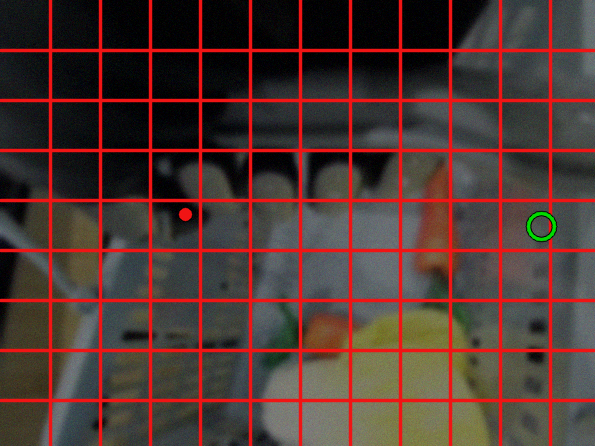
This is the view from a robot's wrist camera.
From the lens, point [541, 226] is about 17.2 cm away.
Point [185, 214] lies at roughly 9.0 cm from the camera.
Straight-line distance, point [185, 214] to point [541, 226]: 17.6 cm.
